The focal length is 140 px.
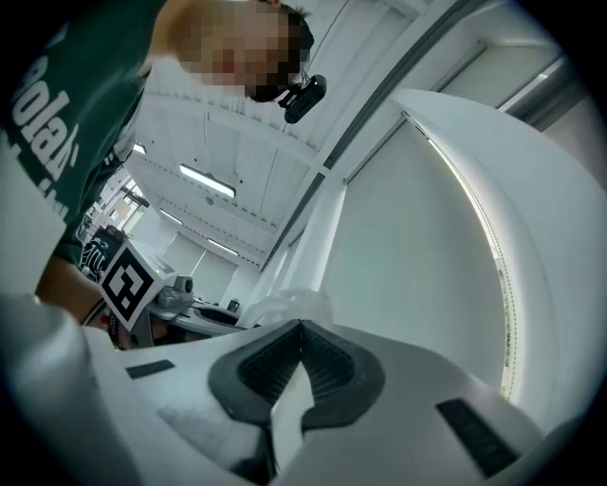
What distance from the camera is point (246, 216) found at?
2.542m

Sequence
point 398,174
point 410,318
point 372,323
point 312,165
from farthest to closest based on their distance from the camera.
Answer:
point 312,165, point 398,174, point 372,323, point 410,318

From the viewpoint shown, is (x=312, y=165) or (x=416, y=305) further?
(x=312, y=165)

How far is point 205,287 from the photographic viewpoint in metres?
4.085

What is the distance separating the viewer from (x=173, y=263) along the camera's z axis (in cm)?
387.5

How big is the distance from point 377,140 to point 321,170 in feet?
1.910

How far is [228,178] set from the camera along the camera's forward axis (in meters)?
1.971

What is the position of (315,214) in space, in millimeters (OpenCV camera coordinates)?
(87, -241, 1049)

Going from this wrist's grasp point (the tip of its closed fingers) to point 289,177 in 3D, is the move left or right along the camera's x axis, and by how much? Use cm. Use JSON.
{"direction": "left", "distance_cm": 16.5}

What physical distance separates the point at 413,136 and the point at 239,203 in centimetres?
257.5

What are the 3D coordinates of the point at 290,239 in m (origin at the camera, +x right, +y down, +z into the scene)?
(-0.203, -0.106, 2.224)

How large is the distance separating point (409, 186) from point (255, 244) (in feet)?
11.400

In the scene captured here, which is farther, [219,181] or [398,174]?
[219,181]

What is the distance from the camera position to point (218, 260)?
449.1 centimetres

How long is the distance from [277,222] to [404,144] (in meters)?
2.219

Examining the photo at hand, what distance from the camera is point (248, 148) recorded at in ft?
4.777

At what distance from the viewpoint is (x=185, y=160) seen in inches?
72.54

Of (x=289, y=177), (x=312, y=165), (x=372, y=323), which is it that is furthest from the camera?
(x=289, y=177)

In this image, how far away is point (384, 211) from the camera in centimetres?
54.3

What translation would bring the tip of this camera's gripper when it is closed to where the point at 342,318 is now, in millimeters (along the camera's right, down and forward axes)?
(151, 212, 379)

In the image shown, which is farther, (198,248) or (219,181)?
(198,248)

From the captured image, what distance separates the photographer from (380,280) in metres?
0.409

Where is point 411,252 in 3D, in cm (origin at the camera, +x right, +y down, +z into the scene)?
(29.8, 1.8, 34.3)

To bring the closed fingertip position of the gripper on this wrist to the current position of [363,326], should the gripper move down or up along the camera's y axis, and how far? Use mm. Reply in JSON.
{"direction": "down", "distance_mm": 186}

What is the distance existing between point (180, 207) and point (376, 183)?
15.683 feet

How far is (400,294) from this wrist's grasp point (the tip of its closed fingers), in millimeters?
340

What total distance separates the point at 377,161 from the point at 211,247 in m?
5.129
